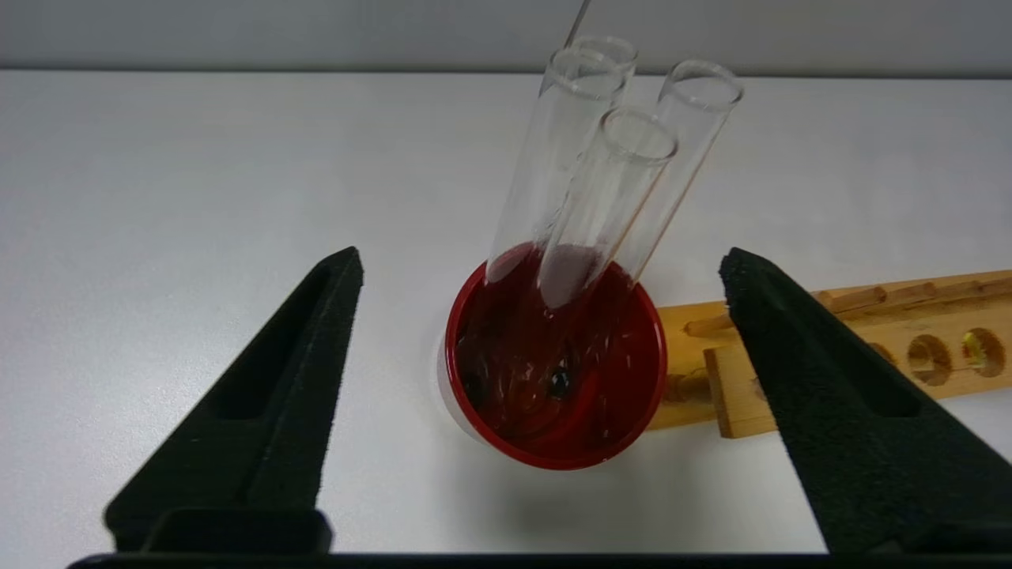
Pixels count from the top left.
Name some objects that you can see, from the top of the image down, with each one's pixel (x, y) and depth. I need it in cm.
1. glass test tube: [622, 52], 30.5 cm
2. wooden test tube rack: [949, 335], 22.0 cm
3. red cup: [633, 372], 20.1 cm

